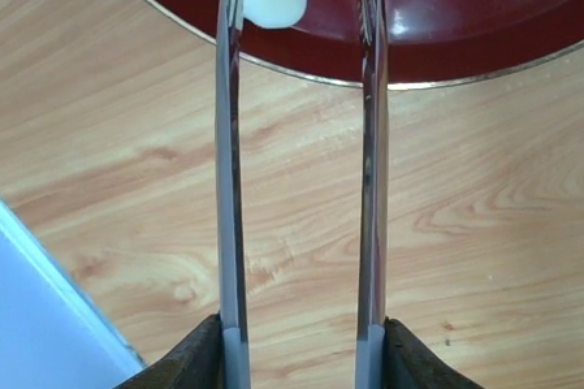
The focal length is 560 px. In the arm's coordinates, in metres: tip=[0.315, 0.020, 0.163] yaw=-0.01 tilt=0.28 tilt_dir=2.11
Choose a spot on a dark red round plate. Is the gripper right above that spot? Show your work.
Dark red round plate: pixel (496, 1)
Going straight down, the gripper lands at: (352, 105)
Gap right in the picture ≈ 0.055 m
Gap up in the picture ≈ 0.051 m
Picture right, in the arm's axes = (cos(yaw), sin(yaw)) = (cos(-0.01), sin(-0.01)) = (1.000, -0.010)
Picture up, in the arm's axes = (-sin(yaw), cos(yaw)) = (0.010, 1.000)
Move = gap right × picture right + gap up × picture up = 0.055 × (1.000, -0.010) + 0.051 × (0.010, 1.000) = (0.056, 0.050) m
Goal = tip + move = (0.315, 0.020) + (0.056, 0.050) = (0.371, 0.070) m
Length of the move = √(0.056² + 0.050²) = 0.075 m
Lined up (within 0.02 m)? 0.075 ≥ 0.02, so no
